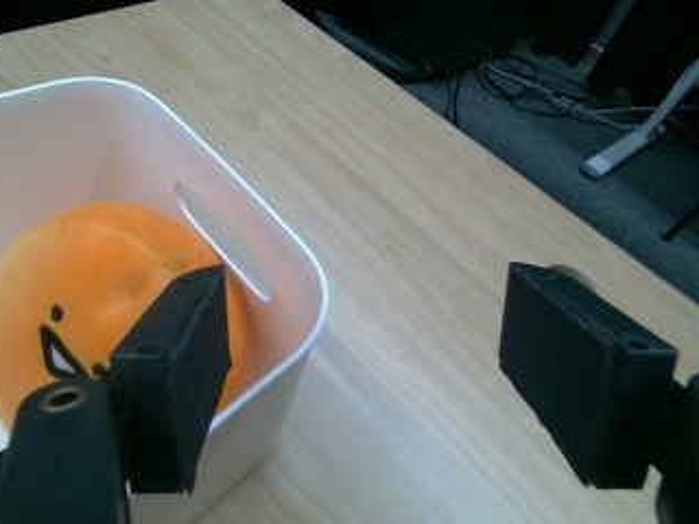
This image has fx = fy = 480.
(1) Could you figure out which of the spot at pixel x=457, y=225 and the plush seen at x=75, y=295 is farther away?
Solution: The spot at pixel x=457, y=225
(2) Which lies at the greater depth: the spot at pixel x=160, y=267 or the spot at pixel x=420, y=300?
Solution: The spot at pixel x=420, y=300
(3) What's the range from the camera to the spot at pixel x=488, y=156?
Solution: 49.1 cm
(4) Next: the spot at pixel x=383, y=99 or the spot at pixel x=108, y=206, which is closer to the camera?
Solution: The spot at pixel x=108, y=206
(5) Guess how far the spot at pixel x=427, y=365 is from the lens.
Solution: 33.5 cm
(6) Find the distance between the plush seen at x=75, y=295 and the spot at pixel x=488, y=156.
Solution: 41.9 cm
